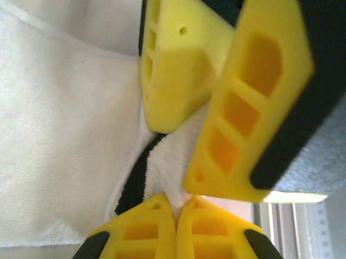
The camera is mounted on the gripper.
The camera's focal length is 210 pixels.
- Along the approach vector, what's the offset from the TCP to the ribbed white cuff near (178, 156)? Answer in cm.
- 0.7 cm
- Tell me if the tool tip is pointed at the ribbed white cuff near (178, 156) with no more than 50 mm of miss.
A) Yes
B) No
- A
